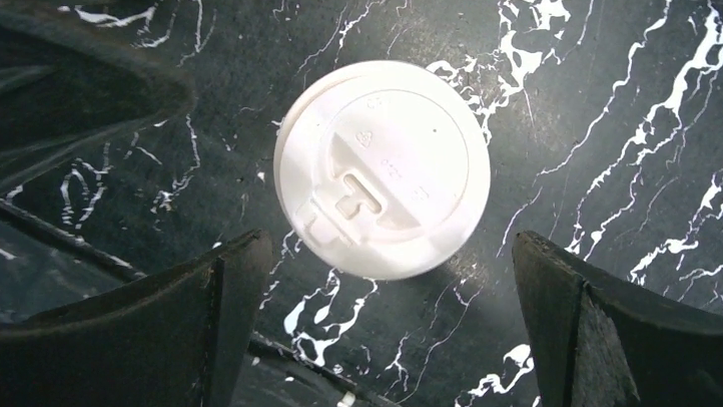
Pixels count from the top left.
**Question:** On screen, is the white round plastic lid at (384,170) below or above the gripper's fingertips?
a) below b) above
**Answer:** b)

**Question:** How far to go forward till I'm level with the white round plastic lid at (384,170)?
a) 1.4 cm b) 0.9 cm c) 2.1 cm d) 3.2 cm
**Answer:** d)

